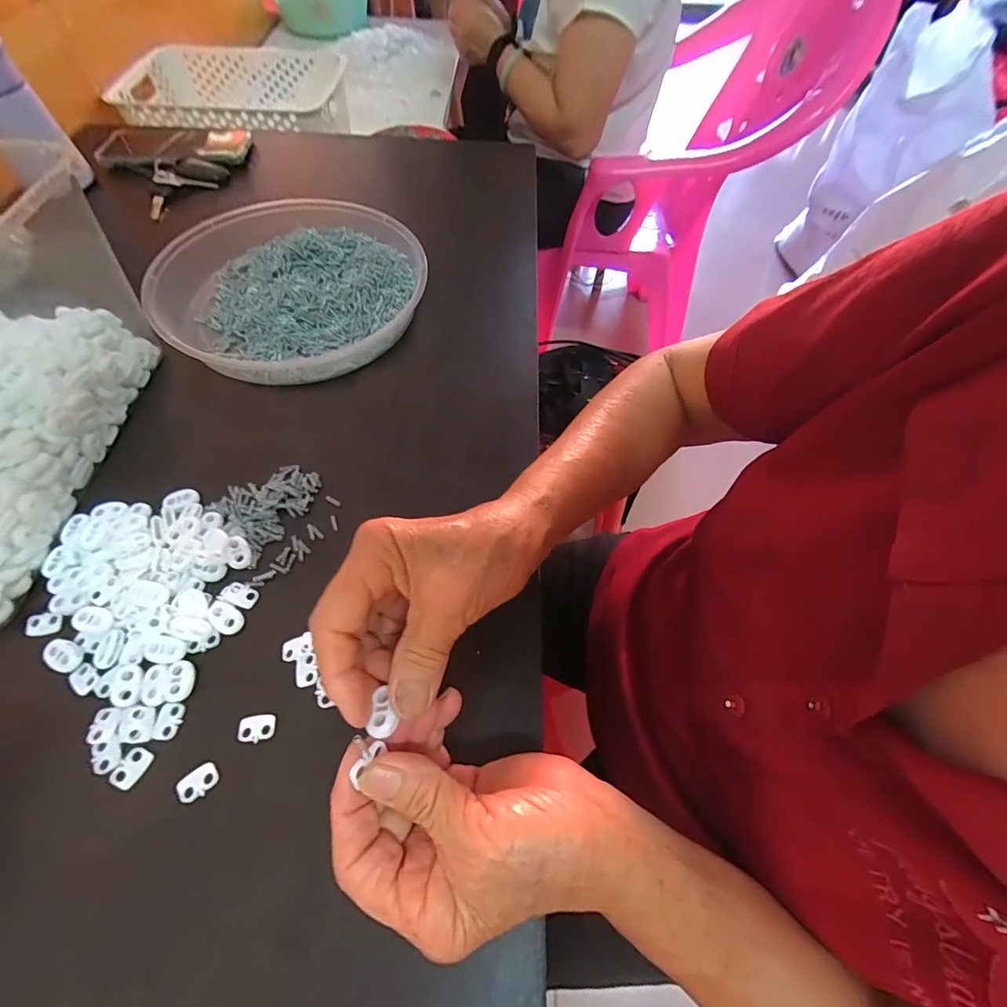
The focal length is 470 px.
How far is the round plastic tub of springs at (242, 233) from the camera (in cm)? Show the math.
Edge pixels: (140, 292), (424, 292)
Physical size ≈ 26.2 cm
Apparent size = 424 - 140 = 284 px
Distance = focal length × physical size / apparent size = 470 × 26.2 / 284 = 43.4 cm
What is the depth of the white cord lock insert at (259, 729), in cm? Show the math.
Edge pixels: (238, 729), (275, 729)
Physical size ≈ 2.1 cm
Apparent size = 275 - 238 = 37 px
Distance = focal length × physical size / apparent size = 470 × 2.1 / 37 = 26.7 cm
